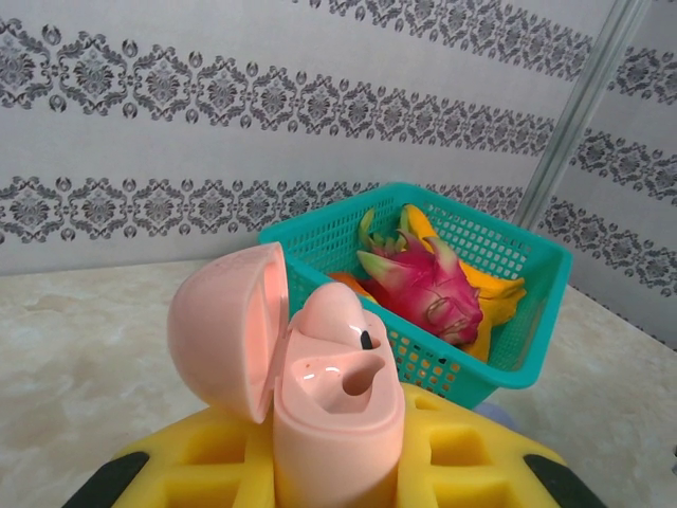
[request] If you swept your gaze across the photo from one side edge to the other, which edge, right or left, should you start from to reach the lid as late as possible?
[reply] right
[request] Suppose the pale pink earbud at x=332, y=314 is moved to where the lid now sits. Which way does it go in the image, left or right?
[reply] left
